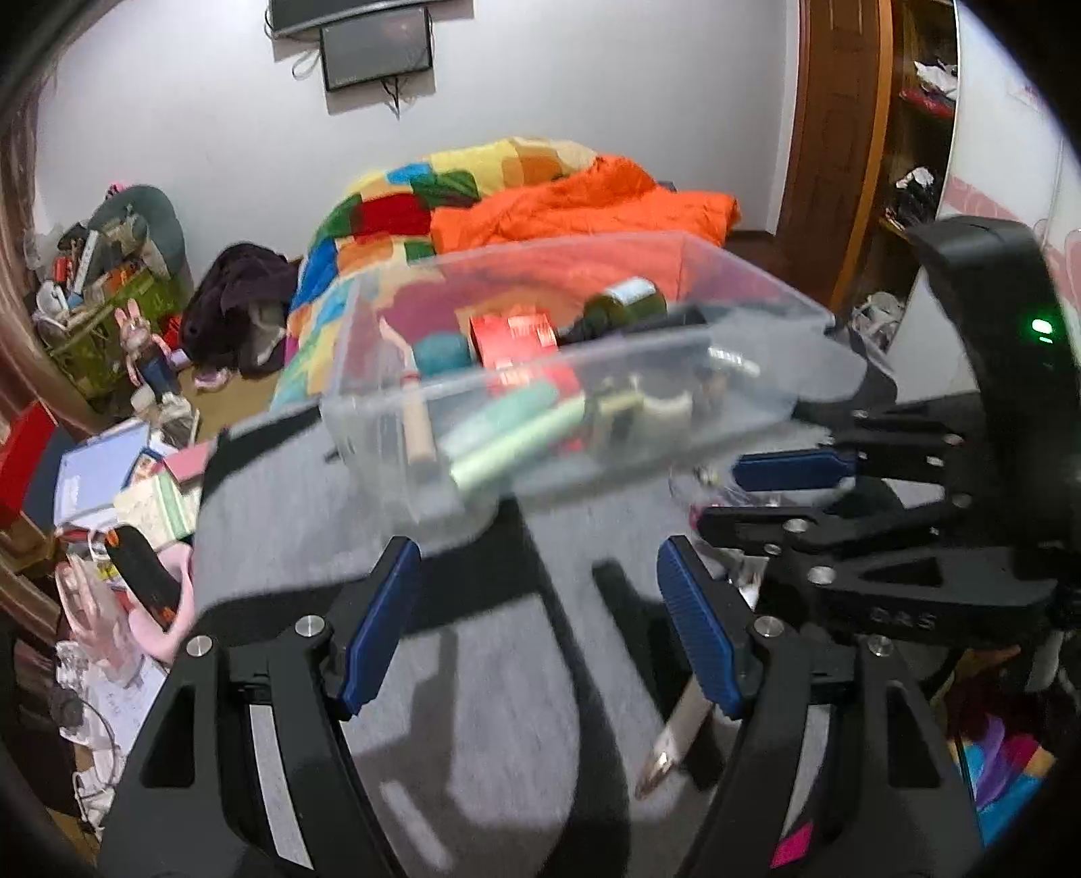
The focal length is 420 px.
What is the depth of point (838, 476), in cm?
14.3
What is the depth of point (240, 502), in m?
0.197
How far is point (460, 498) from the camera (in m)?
0.189
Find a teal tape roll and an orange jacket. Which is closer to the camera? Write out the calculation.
Teal tape roll: pixel (440, 352), depth ~ 26.8 cm
Orange jacket: pixel (582, 210), depth ~ 58.5 cm
Comparison: 26.8 < 58.5
Closer: teal tape roll
